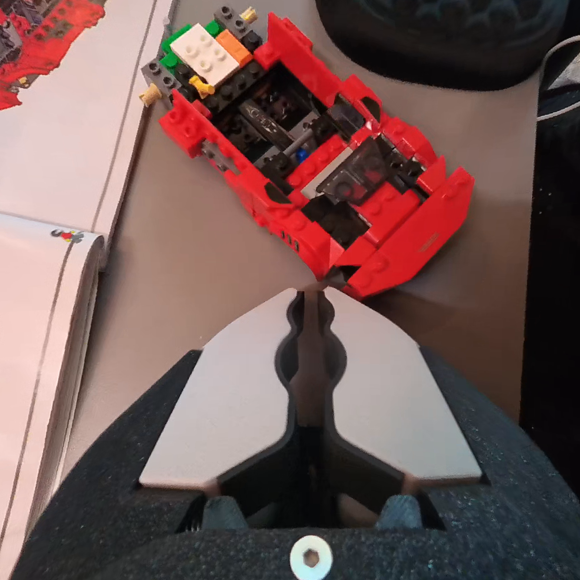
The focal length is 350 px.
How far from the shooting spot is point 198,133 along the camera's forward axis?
5.61 inches

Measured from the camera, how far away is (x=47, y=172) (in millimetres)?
156

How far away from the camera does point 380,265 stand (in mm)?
123

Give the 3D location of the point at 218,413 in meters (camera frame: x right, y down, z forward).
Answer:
(-0.015, 0.028, 0.076)

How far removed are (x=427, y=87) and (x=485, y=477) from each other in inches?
7.14

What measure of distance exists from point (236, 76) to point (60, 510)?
161mm

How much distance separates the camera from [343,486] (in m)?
0.072

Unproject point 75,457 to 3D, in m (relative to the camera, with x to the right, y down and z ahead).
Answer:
(-0.082, 0.066, 0.137)

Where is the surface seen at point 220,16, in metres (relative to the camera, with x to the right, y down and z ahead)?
(-0.028, -0.116, 0.162)

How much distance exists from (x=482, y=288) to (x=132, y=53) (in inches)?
7.50

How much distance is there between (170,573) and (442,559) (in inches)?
1.50

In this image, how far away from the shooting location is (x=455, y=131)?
6.83 inches

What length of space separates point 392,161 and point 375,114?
21 mm

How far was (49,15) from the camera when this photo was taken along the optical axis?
0.556 ft

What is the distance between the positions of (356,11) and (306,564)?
202mm

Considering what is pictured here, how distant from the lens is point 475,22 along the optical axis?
0.163 meters

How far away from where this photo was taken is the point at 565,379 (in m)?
0.150

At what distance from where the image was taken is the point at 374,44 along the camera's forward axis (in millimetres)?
166
